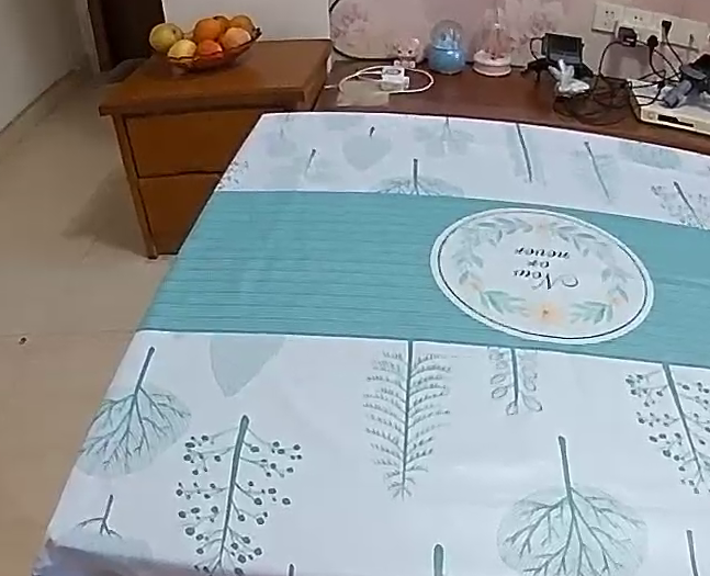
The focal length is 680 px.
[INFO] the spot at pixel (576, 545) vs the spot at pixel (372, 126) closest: The spot at pixel (576, 545)
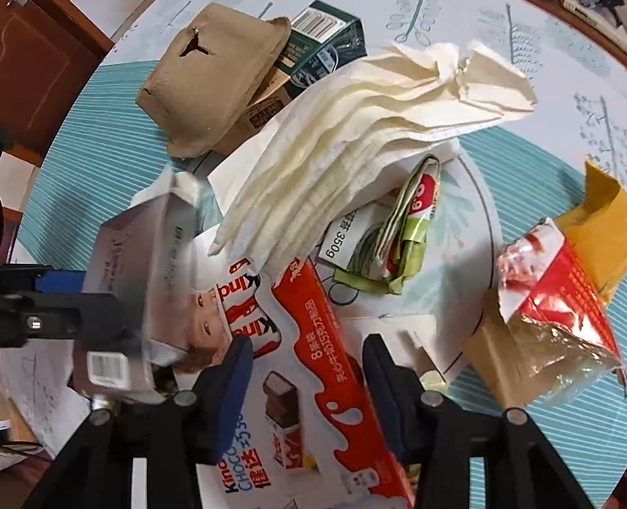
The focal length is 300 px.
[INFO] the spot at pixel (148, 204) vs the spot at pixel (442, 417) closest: The spot at pixel (442, 417)
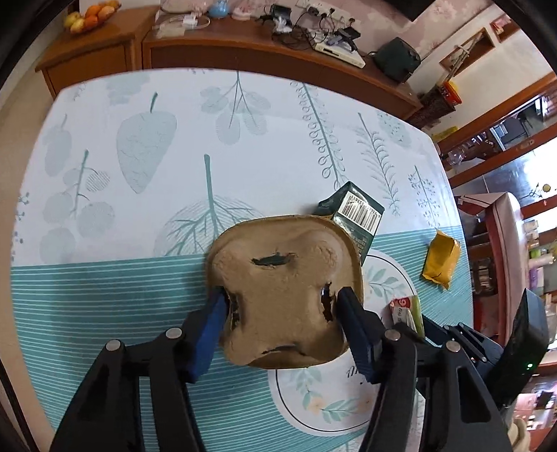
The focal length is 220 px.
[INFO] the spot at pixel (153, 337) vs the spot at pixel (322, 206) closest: The spot at pixel (153, 337)
